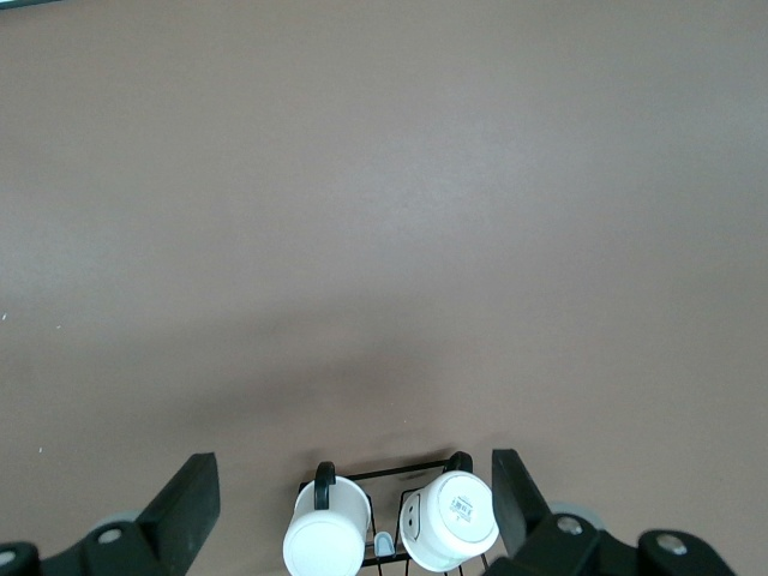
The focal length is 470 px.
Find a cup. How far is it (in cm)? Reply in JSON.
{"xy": [324, 545], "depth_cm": 49.7}
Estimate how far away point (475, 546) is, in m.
0.492
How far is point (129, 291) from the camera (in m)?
0.609
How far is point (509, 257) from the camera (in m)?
0.608
